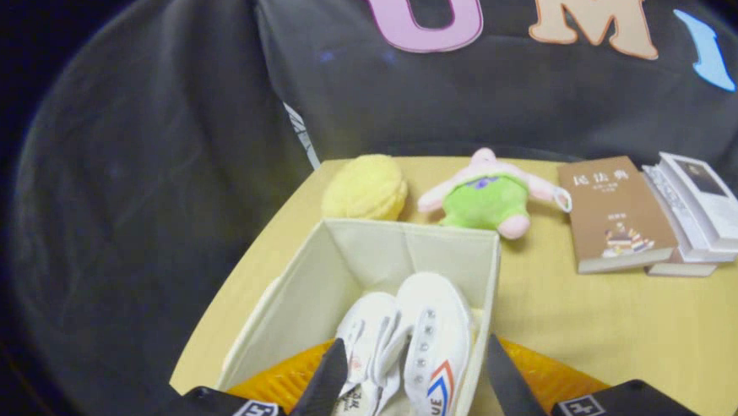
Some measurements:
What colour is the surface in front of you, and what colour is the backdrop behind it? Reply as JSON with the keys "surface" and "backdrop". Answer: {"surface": "yellow", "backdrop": "black"}
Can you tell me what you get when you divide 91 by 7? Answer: Dividing 91 by 7 gives 13.
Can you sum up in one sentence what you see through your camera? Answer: An open cream box holding white shoes sits on a table between the gripper's two fingers, with a round yellow object, a pink and green plush toy and some books behind it.
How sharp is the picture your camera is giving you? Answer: The picture is somewhat soft and blurry, though the main objects can still be made out.
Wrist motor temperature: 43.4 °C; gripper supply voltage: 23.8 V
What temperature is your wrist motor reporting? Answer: 43.4 °C
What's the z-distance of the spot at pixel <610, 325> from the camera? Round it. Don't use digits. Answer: Twenty-three centimetres.
